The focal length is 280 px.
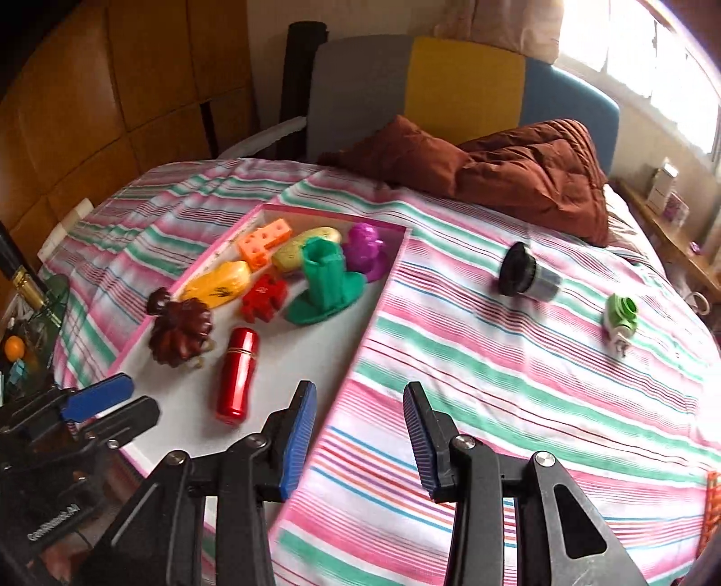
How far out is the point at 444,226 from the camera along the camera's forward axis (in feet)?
1.085

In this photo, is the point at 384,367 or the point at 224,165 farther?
the point at 224,165

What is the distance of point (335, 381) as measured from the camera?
195mm

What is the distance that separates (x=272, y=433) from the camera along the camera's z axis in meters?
0.084

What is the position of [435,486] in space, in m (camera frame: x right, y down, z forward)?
(0.021, 0.048, 0.065)

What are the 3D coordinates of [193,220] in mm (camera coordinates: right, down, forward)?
(-261, -149, 362)

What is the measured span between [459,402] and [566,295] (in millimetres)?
209

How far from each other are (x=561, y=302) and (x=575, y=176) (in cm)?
29.2

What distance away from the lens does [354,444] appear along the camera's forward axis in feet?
0.554

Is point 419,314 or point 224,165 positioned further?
point 224,165

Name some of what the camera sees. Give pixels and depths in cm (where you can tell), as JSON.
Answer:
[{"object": "red cylinder", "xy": [237, 374], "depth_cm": 17.5}, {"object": "brown quilt", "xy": [496, 171], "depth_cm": 33.2}, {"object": "green holder", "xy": [325, 282], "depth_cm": 20.3}, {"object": "black-and-silver lens", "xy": [527, 275], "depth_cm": 22.7}, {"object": "pink-rimmed white tray", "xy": [378, 286]}]

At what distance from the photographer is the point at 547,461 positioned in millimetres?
61

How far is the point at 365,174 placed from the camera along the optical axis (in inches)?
16.09

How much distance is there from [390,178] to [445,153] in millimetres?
96

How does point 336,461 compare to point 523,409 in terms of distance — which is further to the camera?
point 523,409

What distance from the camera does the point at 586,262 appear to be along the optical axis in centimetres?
30.2

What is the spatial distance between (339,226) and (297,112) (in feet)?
3.206

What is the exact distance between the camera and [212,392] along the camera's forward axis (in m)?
0.187
